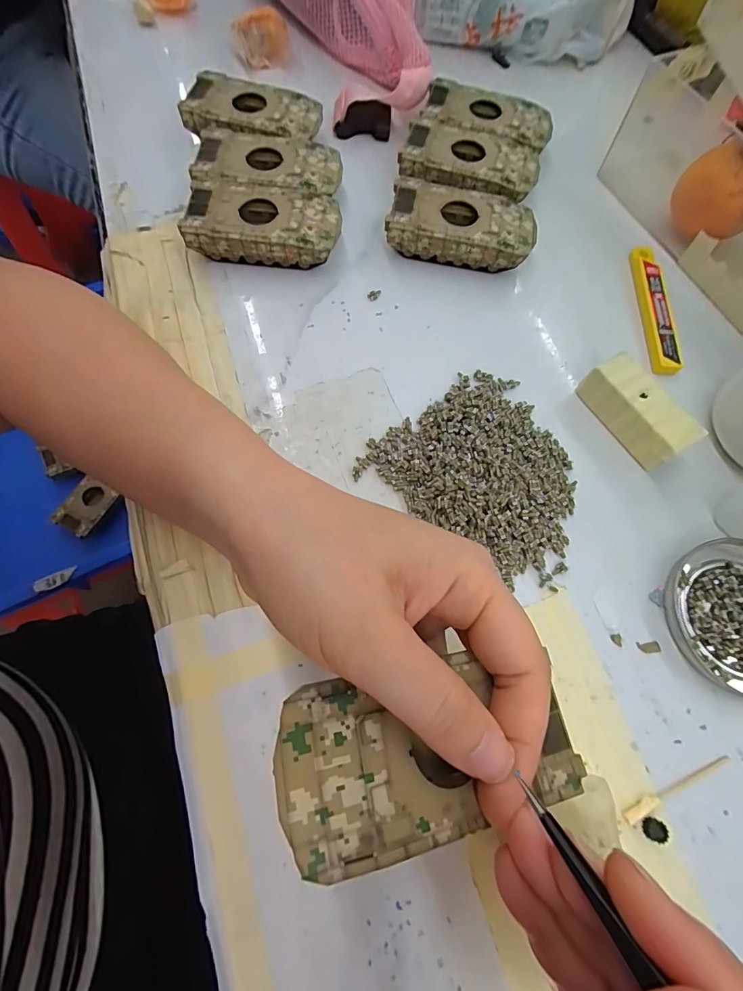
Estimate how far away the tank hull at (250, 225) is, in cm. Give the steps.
Edge pixels: (182, 217), (339, 236)
True size ≈ 10.5 cm
Apparent size = √((339 − 182)² + (236 − 217)²) = 158 px
Focal length ≈ 430 px
Depth = focal length × true size / apparent size = 430 × 10.5 / 158 = 28.6 cm
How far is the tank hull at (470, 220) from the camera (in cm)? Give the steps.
Edge pixels: (388, 213), (536, 244)
True size ≈ 10.3 cm
Apparent size = √((536 − 388)² + (244 − 213)²) = 151 px
Depth = focal length × true size / apparent size = 430 × 10.3 / 151 = 29.3 cm
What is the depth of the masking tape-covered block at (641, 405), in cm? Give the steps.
Edge pixels: (593, 368), (678, 454)
True size ≈ 7.0 cm
Apparent size = √((678 − 593)² + (454 − 368)²) = 121 px
Depth = focal length × true size / apparent size = 430 × 7.0 / 121 = 24.9 cm
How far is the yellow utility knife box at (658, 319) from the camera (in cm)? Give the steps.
Edge pixels: (641, 246), (669, 376)
True size ≈ 8.9 cm
Apparent size = √((669 − 641)² + (376 − 246)²) = 133 px
Depth = focal length × true size / apparent size = 430 × 8.9 / 133 = 28.8 cm
